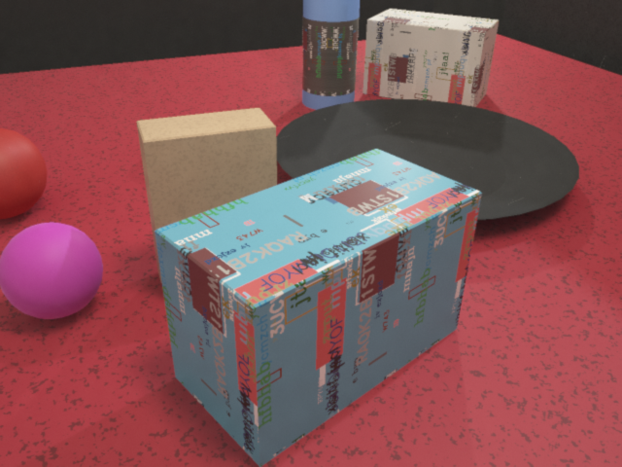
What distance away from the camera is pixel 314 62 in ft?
1.86

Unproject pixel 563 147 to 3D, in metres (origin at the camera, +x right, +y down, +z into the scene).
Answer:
(0.199, -0.068, 0.466)

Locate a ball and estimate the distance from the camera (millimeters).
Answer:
(51, 270), 280 millimeters

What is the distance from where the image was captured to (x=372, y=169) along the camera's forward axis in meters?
0.28

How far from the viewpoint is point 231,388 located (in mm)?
226

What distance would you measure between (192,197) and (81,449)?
0.12m

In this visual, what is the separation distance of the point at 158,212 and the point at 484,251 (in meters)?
0.20

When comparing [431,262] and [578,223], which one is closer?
[431,262]

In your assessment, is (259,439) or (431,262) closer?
(259,439)

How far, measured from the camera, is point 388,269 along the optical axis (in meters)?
0.24

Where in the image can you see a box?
[429, 56]

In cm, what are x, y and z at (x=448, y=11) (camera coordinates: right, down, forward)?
(37.9, -61.3, 163.1)

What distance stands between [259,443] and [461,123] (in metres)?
0.39

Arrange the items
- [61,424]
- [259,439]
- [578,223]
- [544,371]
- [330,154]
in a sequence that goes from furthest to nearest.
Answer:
[330,154], [578,223], [544,371], [61,424], [259,439]

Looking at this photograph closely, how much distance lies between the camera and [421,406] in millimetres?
260

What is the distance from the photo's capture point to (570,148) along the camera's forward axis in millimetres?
513

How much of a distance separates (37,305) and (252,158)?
4.95 inches

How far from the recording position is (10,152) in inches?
14.49

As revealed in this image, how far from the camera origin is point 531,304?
324mm
